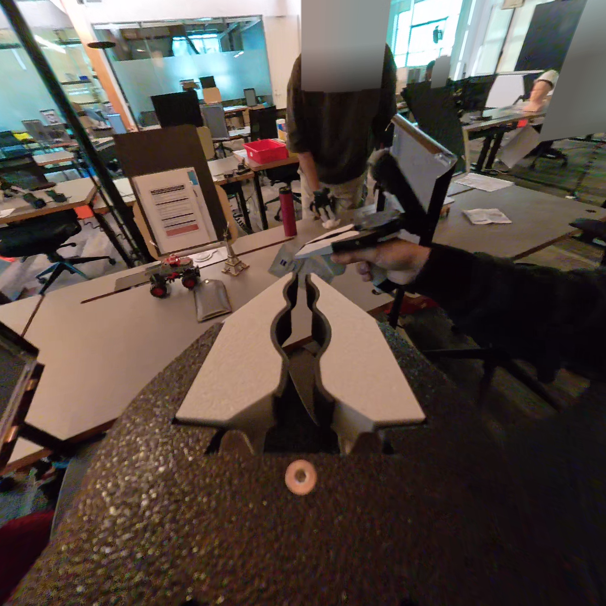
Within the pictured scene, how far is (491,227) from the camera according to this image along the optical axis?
3.894 feet

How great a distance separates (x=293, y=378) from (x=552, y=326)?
1.715 ft

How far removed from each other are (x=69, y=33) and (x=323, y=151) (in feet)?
21.651

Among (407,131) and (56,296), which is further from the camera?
(56,296)

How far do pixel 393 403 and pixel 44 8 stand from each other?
7668 mm

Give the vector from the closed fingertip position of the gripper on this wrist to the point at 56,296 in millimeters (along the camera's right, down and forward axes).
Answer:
(-998, -11, 877)

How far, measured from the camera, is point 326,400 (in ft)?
0.230

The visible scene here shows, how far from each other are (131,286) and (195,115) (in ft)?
4.694

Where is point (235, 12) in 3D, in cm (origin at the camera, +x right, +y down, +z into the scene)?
(-129.5, -560.6, 491.1)

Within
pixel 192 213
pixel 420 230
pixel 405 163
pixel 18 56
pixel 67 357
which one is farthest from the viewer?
pixel 18 56

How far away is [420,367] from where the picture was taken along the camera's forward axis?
0.079m

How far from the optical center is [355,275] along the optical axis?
96.2cm

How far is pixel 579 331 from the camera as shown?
1.022 ft

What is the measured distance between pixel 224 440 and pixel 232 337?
0.037m

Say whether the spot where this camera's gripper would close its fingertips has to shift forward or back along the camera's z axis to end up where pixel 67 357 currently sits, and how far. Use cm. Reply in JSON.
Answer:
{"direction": "forward", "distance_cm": 62.9}

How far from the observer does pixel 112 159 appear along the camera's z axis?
1737 millimetres

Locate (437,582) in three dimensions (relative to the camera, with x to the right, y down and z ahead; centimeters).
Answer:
(2.0, 4.2, 3.8)

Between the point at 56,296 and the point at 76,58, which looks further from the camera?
the point at 76,58

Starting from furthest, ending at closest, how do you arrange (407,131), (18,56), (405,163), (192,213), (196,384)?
1. (18,56)
2. (192,213)
3. (405,163)
4. (407,131)
5. (196,384)

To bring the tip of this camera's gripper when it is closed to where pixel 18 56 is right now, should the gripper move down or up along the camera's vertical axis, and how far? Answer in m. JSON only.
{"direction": "up", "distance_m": 4.200}

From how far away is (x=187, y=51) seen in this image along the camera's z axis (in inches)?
196.78

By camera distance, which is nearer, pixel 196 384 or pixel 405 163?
pixel 196 384

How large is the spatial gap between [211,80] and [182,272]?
550.3 cm

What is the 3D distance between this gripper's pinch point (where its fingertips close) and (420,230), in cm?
27.8

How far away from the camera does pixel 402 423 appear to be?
64 millimetres

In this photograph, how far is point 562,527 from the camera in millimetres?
226

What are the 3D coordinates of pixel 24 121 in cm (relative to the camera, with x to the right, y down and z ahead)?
(-452.0, -294.8, 412.6)
